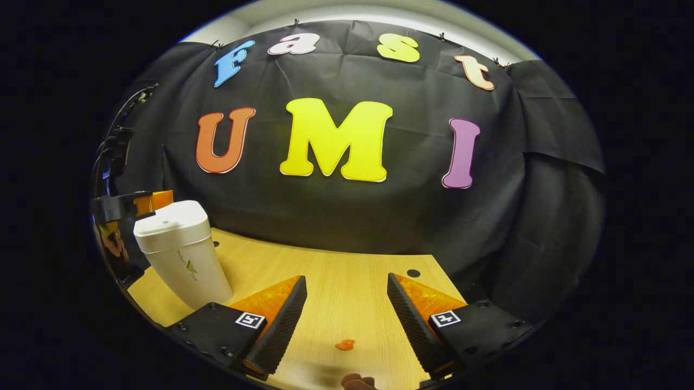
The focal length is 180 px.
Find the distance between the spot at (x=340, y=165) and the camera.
Depth: 560 mm.
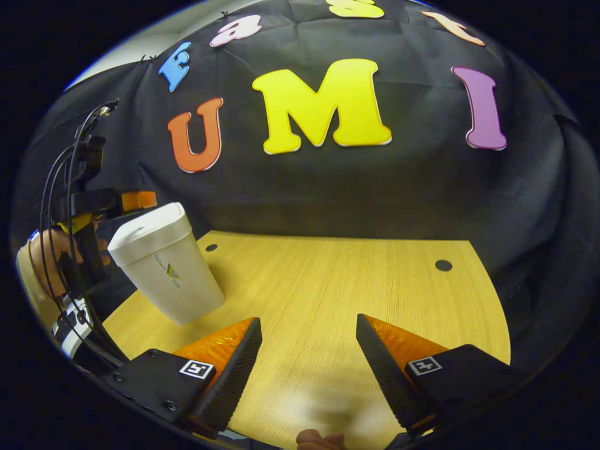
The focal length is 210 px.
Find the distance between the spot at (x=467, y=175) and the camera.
Depth: 391 mm.
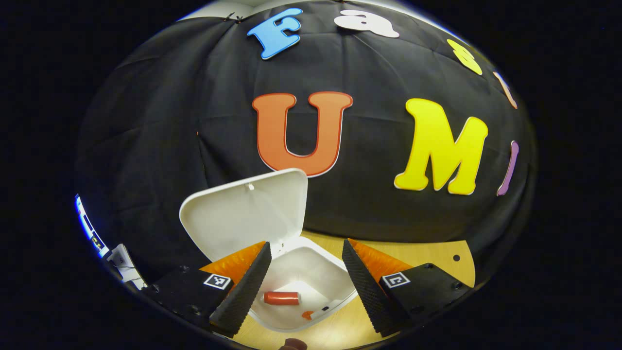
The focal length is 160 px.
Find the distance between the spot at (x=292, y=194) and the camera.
Depth: 225 mm.
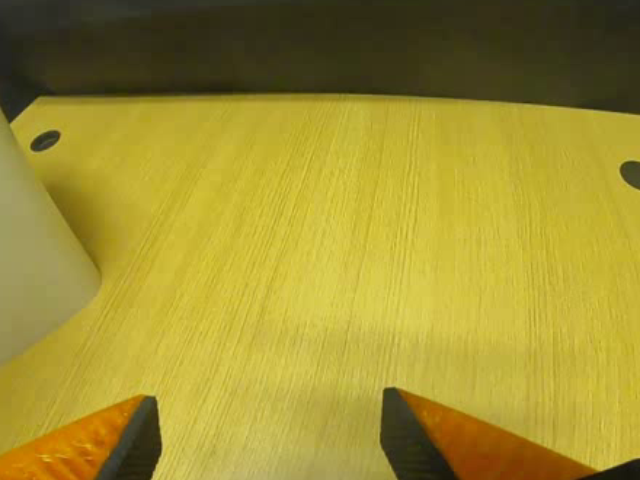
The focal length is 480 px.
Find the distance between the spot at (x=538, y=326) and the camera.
Depth: 379 mm.
